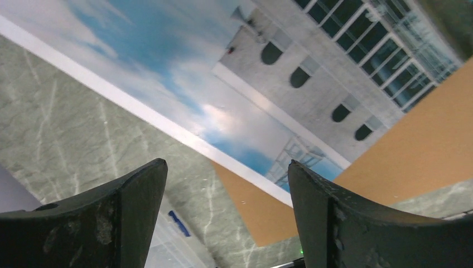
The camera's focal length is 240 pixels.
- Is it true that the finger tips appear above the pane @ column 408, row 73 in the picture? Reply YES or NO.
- NO.
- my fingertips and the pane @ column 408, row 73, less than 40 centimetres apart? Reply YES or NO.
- YES.
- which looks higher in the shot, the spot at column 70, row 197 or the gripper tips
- The gripper tips.
